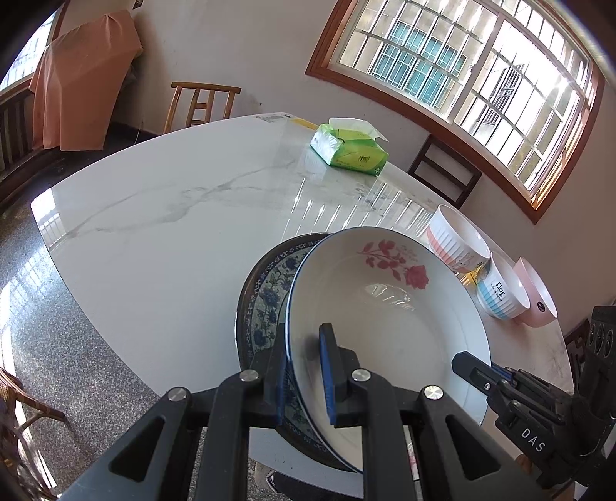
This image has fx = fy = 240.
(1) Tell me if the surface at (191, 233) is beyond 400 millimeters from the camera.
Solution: no
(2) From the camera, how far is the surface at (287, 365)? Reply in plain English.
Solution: The surface at (287, 365) is at a depth of 91 millimeters.
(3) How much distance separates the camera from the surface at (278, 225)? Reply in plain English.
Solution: The surface at (278, 225) sits 251 millimeters from the camera.
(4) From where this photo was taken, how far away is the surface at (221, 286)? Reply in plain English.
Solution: The surface at (221, 286) lies at roughly 179 millimeters from the camera.
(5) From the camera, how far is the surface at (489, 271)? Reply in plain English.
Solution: Measured from the camera, the surface at (489, 271) is 271 millimeters away.
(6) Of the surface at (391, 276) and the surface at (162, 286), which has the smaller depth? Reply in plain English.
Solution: Measured from the camera, the closer of the surface at (391, 276) and the surface at (162, 286) is the surface at (162, 286).
